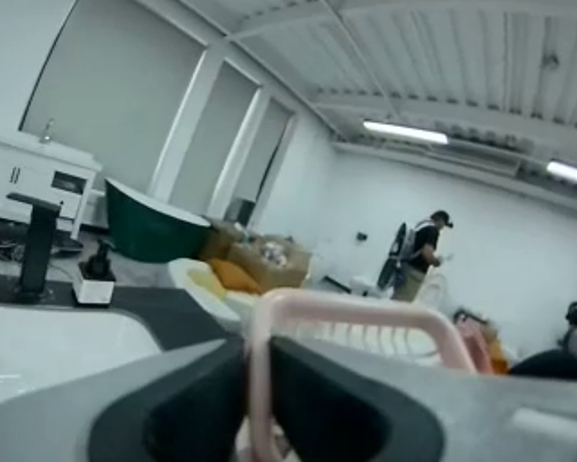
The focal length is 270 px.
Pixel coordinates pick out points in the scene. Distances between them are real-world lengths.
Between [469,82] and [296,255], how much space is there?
2.561m

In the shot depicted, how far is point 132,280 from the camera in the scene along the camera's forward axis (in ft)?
6.600

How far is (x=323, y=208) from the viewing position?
526.6 centimetres

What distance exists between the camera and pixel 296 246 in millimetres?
3115

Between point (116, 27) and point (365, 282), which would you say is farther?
point (365, 282)

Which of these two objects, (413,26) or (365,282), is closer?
(413,26)

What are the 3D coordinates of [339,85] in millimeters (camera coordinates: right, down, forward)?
(766, -2012, 3520)

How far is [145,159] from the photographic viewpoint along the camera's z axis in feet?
9.016

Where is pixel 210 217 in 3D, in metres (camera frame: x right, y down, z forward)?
(-1.077, -0.181, 3.641)

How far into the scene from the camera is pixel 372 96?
3415 millimetres

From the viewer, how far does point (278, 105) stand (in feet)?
12.976

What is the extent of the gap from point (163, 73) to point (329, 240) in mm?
3866

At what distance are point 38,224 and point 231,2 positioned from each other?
3052mm

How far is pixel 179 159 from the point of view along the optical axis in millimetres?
2967

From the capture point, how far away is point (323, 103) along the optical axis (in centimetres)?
383.1

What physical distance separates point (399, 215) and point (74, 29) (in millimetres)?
4985

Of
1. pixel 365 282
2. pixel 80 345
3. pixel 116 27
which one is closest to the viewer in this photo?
pixel 80 345
